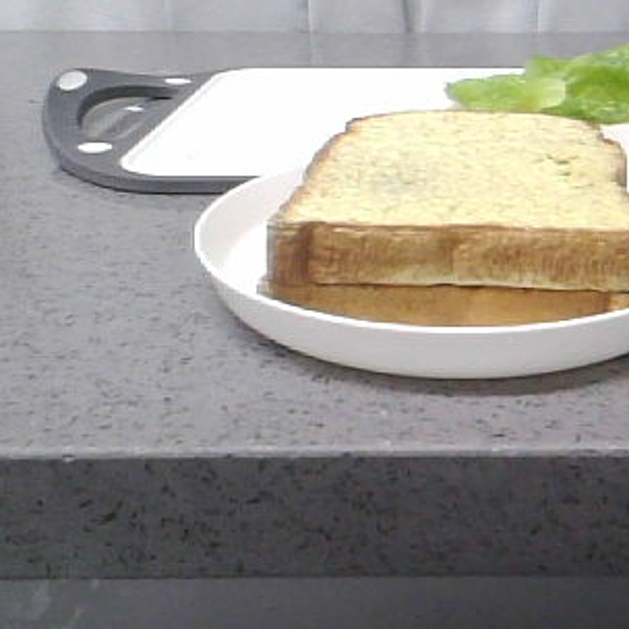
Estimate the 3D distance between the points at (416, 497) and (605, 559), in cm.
5.4
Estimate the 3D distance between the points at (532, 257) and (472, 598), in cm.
10.3
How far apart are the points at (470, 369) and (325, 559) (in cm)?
6.4
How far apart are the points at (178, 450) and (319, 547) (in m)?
0.04
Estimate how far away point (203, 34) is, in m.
0.85
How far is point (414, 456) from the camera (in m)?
0.26
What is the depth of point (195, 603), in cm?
30.1
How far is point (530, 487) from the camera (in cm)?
26.3
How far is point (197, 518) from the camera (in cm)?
26.6
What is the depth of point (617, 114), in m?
0.54
